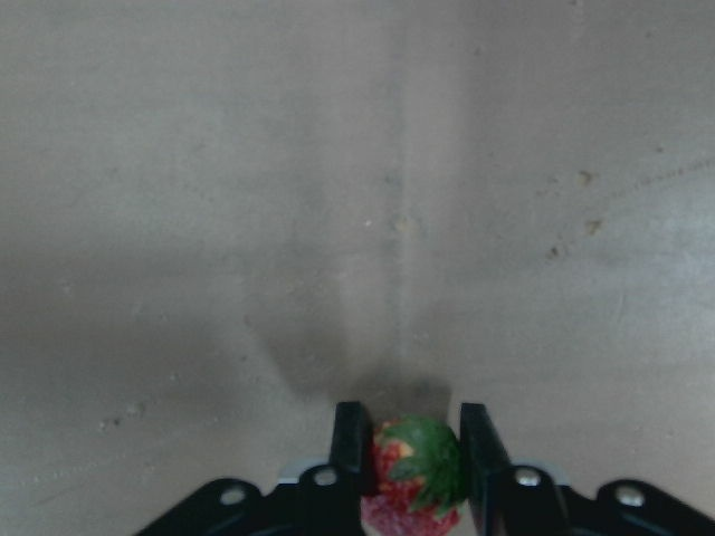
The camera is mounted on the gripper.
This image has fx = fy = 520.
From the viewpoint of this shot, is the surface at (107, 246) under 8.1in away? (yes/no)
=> yes
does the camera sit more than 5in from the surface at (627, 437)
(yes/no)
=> yes
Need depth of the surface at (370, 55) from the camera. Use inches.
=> ~5.0in
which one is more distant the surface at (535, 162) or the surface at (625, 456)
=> the surface at (625, 456)
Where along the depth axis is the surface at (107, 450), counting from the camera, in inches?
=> ~5.7in
